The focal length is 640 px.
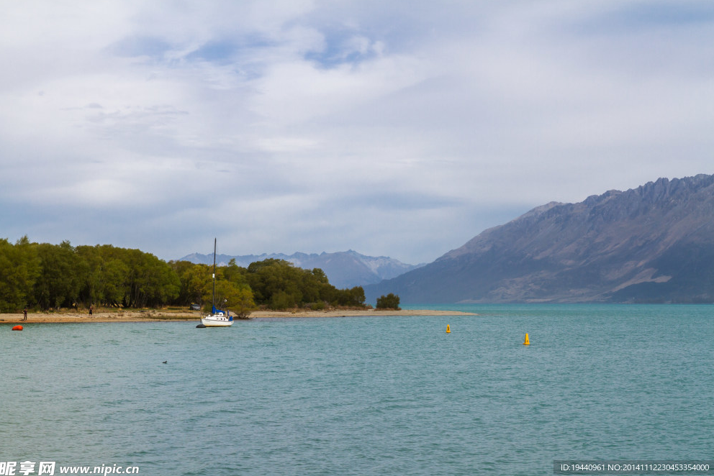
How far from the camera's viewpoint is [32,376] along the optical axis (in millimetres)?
50124

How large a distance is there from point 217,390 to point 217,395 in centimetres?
229

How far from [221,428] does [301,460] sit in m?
7.23

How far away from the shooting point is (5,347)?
75.9 m

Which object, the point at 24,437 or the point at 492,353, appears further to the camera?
the point at 492,353

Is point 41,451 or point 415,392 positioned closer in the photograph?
point 41,451

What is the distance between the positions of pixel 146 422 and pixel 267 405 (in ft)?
26.1

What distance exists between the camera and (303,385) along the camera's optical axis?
4802 cm

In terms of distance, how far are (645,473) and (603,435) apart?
20.2 ft

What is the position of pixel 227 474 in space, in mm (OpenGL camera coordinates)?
(-4922, -9044, -24229)

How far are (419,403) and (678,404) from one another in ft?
54.3

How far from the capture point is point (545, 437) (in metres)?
31.1

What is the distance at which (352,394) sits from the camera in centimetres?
4384

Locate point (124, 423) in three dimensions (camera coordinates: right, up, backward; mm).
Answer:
(-11880, -9506, -32433)

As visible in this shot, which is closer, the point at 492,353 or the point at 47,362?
the point at 47,362

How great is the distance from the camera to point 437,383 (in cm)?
4945

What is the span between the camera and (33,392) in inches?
1649

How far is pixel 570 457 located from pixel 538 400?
14116mm

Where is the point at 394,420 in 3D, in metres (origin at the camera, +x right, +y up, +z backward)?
(2.06, -9.98, -34.75)

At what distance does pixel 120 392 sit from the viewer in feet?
140

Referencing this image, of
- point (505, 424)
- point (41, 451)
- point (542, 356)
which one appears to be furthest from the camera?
point (542, 356)

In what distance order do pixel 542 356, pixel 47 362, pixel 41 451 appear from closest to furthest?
pixel 41 451
pixel 47 362
pixel 542 356

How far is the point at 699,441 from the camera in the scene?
100 ft
